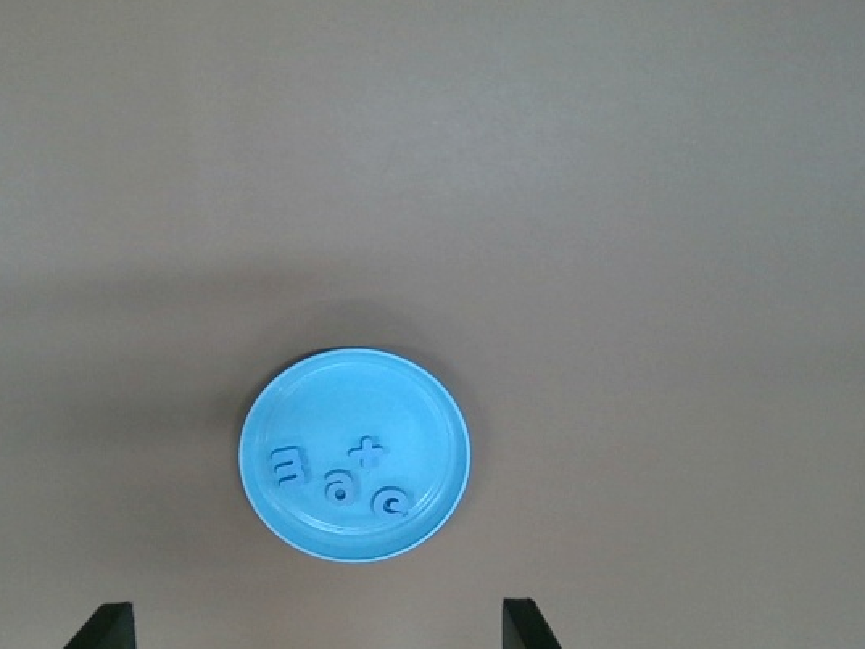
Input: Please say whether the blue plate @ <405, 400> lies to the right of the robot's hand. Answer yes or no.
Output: Yes.
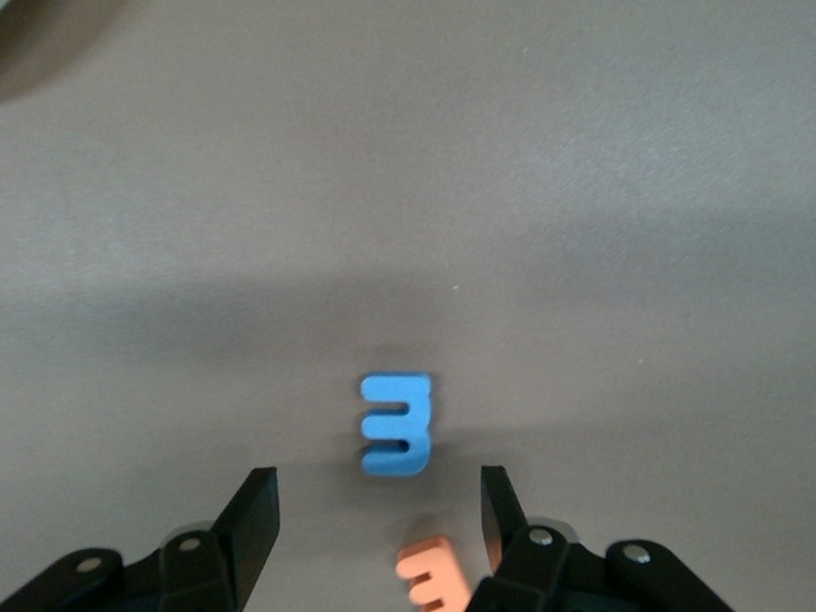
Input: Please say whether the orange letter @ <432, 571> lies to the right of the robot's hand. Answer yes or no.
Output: Yes.
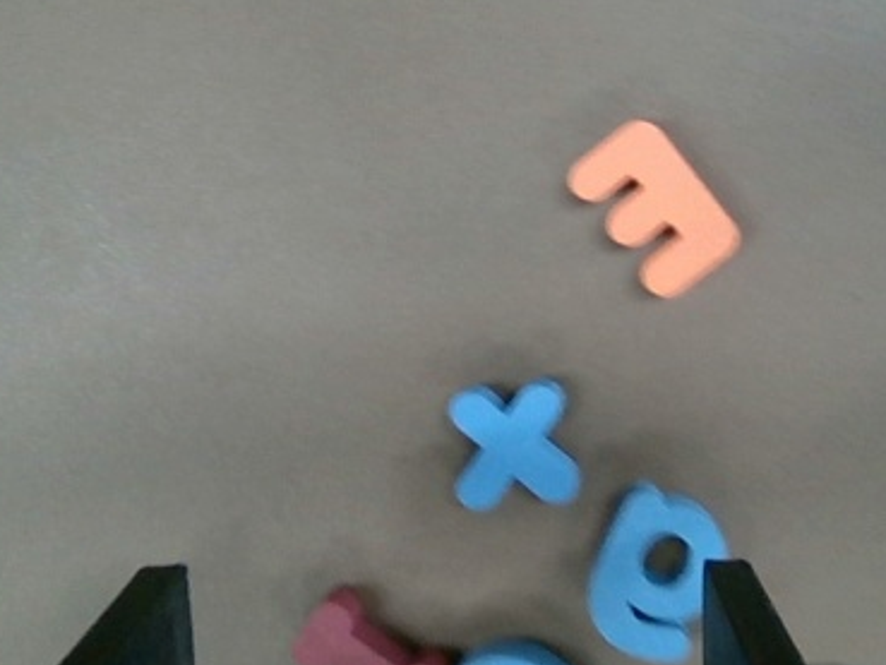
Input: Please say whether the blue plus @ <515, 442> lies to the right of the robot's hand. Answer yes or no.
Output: Yes.
